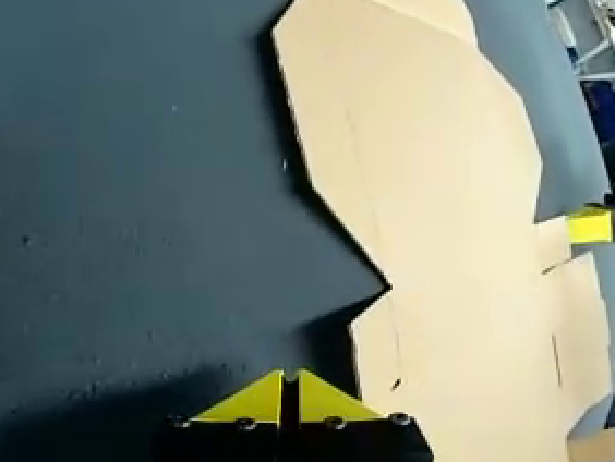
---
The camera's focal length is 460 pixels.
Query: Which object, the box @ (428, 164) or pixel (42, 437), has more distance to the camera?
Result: Depth comparison of the box @ (428, 164) and pixel (42, 437): the farther is the box @ (428, 164).
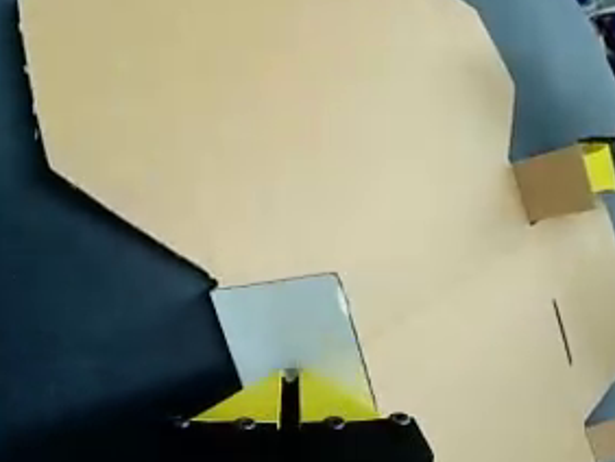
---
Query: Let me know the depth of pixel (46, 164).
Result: Pixel (46, 164) has a depth from the camera of 0.107 meters.
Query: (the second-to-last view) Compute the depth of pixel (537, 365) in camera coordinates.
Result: The camera depth at pixel (537, 365) is 0.269 meters.
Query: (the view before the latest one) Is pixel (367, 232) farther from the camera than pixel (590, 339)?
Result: No.
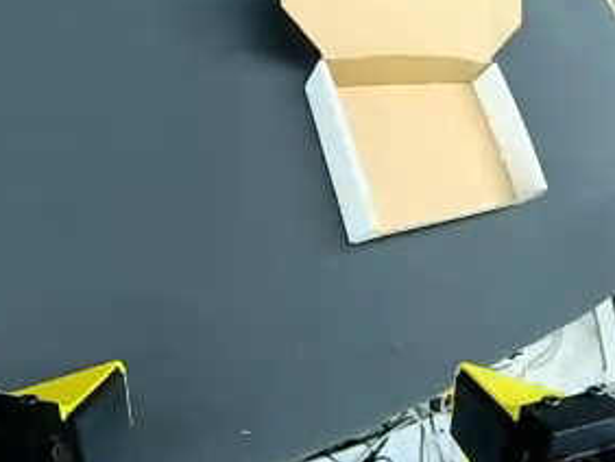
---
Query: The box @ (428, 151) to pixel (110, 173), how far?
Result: As the crow flies, the box @ (428, 151) to pixel (110, 173) is 0.270 meters.
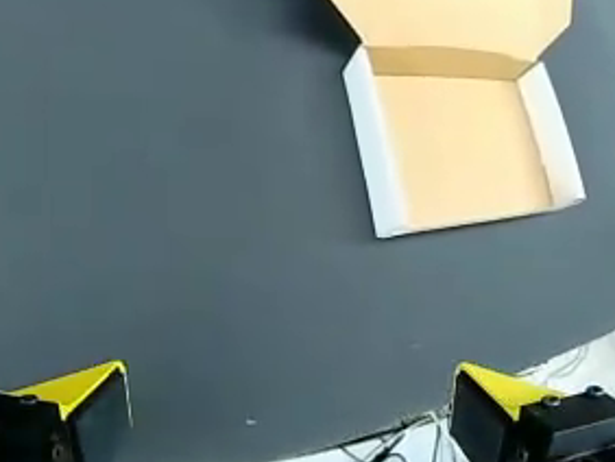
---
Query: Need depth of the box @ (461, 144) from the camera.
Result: The box @ (461, 144) appears at a camera distance of 0.380 meters.
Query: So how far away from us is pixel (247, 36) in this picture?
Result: From the viewpoint of this photo, pixel (247, 36) is 0.348 meters away.
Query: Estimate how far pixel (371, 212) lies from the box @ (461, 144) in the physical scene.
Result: Taking depth into account, the box @ (461, 144) and pixel (371, 212) are 0.110 meters apart.
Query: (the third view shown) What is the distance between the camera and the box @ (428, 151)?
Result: The z-distance from the camera to the box @ (428, 151) is 0.403 meters.
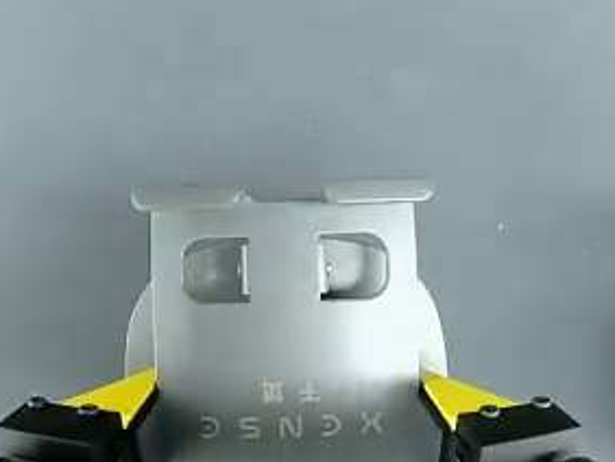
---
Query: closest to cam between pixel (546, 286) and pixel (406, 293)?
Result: From the camera's viewpoint, the closer of pixel (546, 286) and pixel (406, 293) is pixel (406, 293).
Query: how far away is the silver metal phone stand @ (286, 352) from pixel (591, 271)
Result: The 3D distance between pixel (591, 271) and the silver metal phone stand @ (286, 352) comes to 0.185 meters.
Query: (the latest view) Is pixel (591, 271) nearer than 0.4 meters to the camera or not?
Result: Yes.
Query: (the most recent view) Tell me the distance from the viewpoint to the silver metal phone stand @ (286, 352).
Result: The silver metal phone stand @ (286, 352) is at a depth of 0.098 meters.
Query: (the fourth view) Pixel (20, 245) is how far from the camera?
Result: Relative to the camera, pixel (20, 245) sits at a depth of 0.274 meters.
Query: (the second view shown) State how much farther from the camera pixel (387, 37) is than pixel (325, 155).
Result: The additional distance from the camera to pixel (387, 37), beyond pixel (325, 155), is 0.040 meters.
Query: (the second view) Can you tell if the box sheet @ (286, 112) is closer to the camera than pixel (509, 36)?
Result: Yes.
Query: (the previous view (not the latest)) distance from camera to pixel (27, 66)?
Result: The camera sees pixel (27, 66) at a depth of 0.295 meters.
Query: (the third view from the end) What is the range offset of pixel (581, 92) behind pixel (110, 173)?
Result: Compared with pixel (110, 173), pixel (581, 92) is farther from the lens by 0.215 meters.
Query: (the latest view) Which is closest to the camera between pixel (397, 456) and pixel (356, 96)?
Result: In the comparison between pixel (397, 456) and pixel (356, 96), the closer to the camera is pixel (397, 456).
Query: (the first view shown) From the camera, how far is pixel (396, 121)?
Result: The camera is separated from pixel (396, 121) by 0.201 meters.
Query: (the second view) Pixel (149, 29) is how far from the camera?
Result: The camera sees pixel (149, 29) at a depth of 0.131 meters.
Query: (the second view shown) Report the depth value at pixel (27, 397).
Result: Looking through the camera, pixel (27, 397) is about 0.091 meters away.
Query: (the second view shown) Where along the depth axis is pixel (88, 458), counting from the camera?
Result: By my estimate, pixel (88, 458) is 0.095 meters from the camera.
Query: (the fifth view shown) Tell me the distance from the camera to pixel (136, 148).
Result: The distance between the camera and pixel (136, 148) comes out to 0.206 meters.
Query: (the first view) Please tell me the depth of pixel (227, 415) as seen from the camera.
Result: Seen from the camera, pixel (227, 415) lies at a depth of 0.086 meters.
